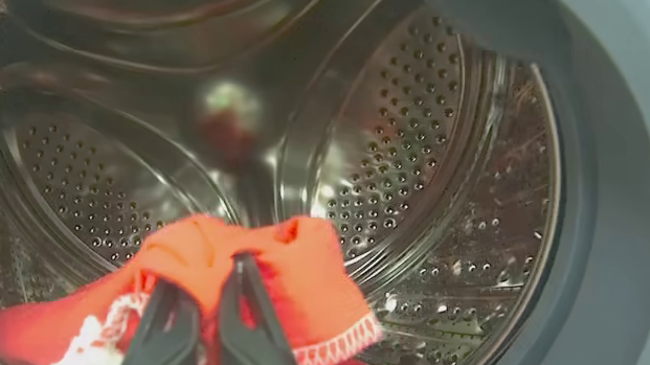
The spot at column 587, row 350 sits 22.0 cm from the camera.
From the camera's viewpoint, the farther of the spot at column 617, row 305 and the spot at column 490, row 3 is the spot at column 617, row 305.
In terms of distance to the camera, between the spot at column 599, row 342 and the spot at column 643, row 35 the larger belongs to the spot at column 599, row 342.
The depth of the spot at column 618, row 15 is 15.2 cm.
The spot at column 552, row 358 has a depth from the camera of 23.5 cm.
